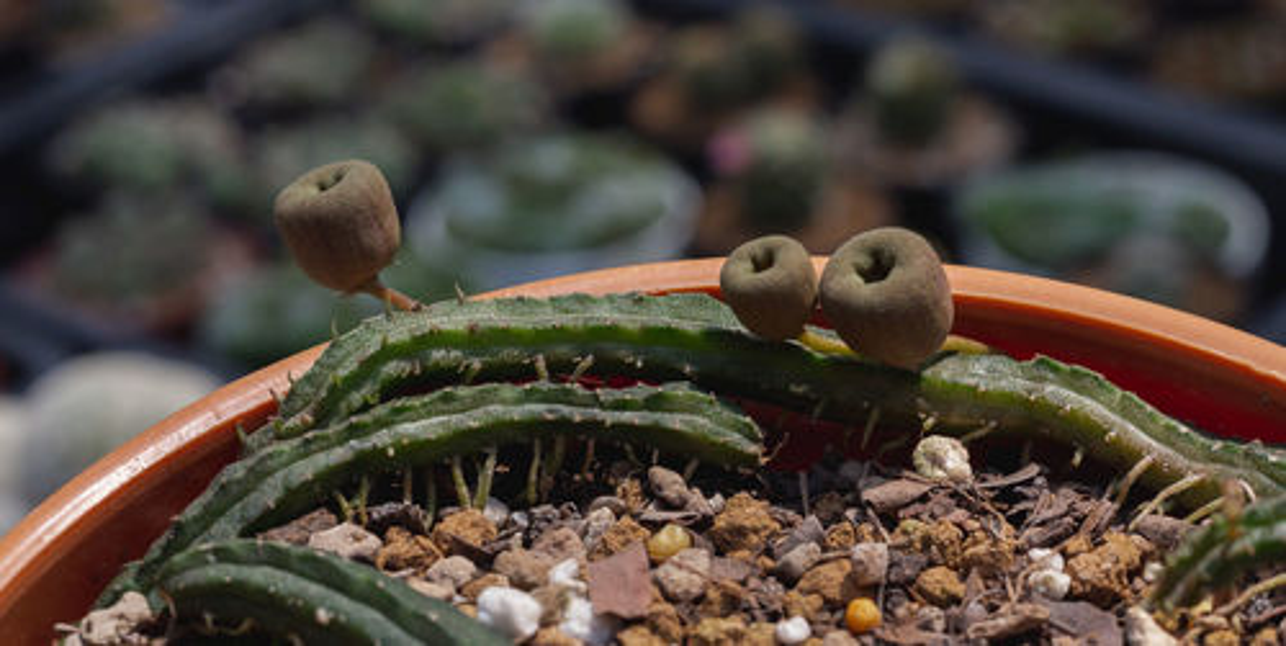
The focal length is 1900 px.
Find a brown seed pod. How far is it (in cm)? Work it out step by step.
Pixel: (888, 297)
Endpoints: (850, 240), (927, 356)
Apparent size = √((927 - 850)² + (356 - 240)²) = 139 px
Real size ≈ 1.2 cm
Depth = focal length × real size / apparent size = 1900 × 1.2 / 139 = 16.4 cm
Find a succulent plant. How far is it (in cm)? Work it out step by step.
Pixel: (556, 194)
Endpoints: (438, 207), (680, 178)
Apparent size = √((680 - 438)² + (207 - 178)²) = 244 px
Real size ≈ 5.1 cm
Depth = focal length × real size / apparent size = 1900 × 5.1 / 244 = 39.7 cm
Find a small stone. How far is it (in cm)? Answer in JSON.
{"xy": [1104, 570], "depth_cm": 15.8}
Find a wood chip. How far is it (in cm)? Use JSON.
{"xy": [621, 582], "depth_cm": 15.7}
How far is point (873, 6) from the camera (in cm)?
44.8
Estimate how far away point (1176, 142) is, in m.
0.370
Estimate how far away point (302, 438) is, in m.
0.161
